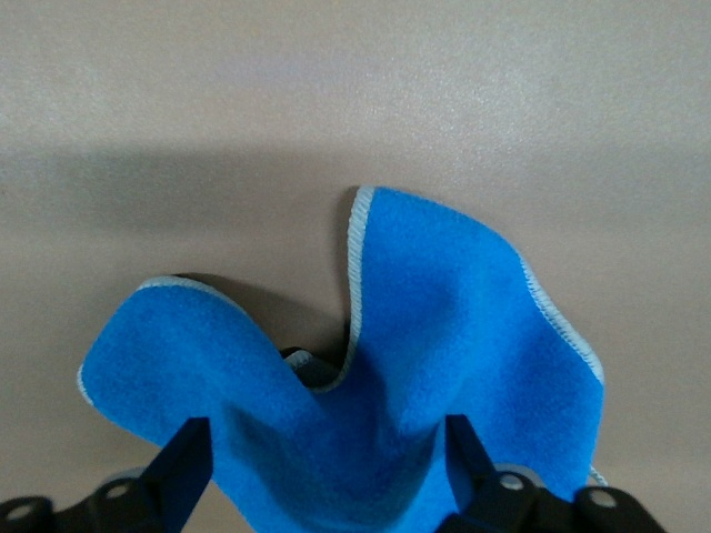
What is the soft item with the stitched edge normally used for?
Wiping and cleaning surfaces
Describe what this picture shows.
A crumpled blue cloth with light blue stitched edging lies on a plain beige-grey surface, with two black gripper fingers at the bottom of the view.
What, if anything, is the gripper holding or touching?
A blue cloth
Work out how far the cloth at pixel 444,333 is from the camera's viewpoint. In centimetres, please. Reply in plain English.
Maybe 14.0cm.
Say the depth of the spot at pixel 60,418. In centimetres, please. Reply in plain English.
I'd estimate 18.4cm.
